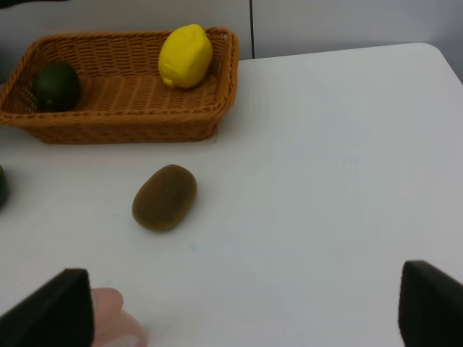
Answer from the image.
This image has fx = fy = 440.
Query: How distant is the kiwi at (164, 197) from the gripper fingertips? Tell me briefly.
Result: The kiwi at (164, 197) is 0.343 m away.
